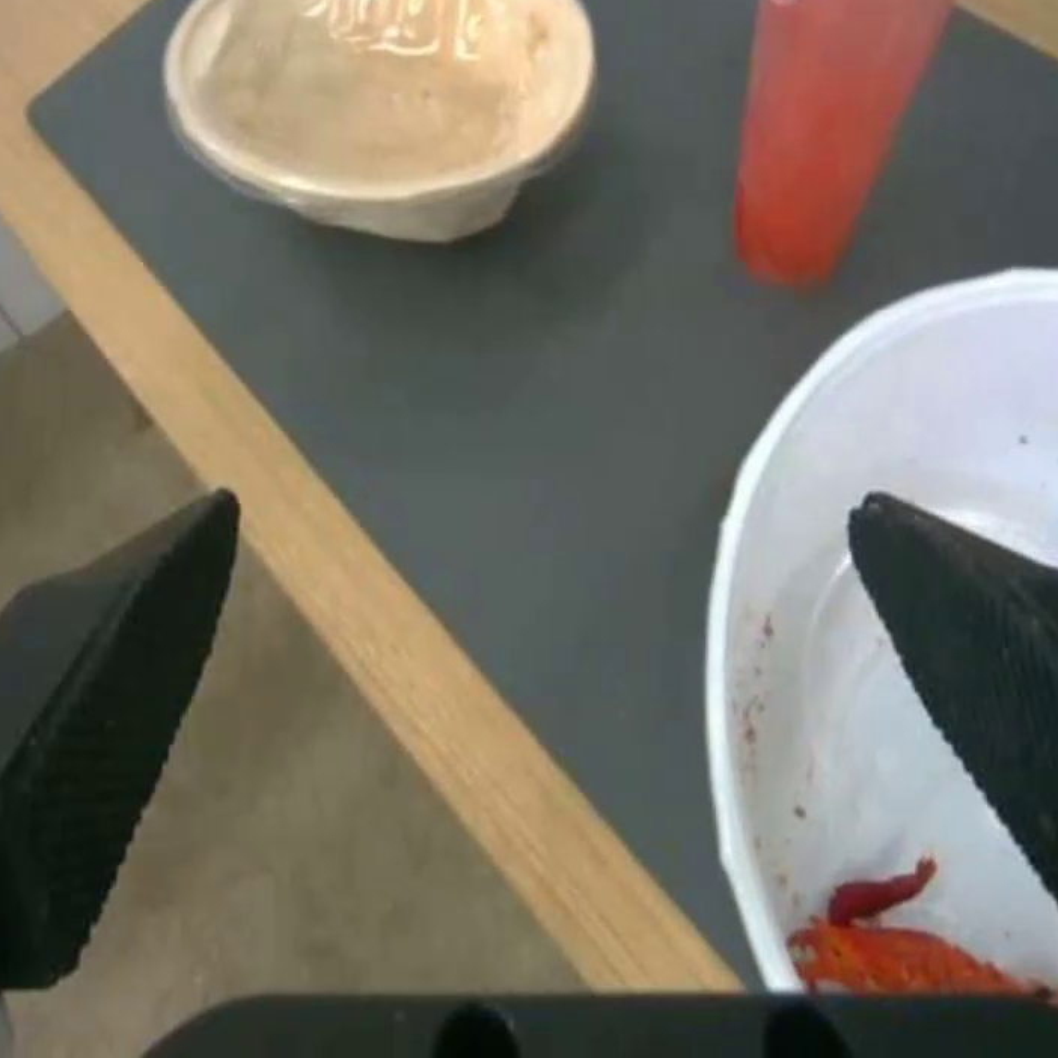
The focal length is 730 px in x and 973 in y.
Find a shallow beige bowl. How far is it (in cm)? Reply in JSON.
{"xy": [377, 103], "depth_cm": 39.1}
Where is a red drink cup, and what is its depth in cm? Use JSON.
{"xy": [844, 42], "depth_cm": 26.2}
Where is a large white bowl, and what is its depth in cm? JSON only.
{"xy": [1025, 404], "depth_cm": 26.4}
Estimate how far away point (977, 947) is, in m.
0.251
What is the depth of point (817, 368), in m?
0.232
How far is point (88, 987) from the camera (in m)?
1.019
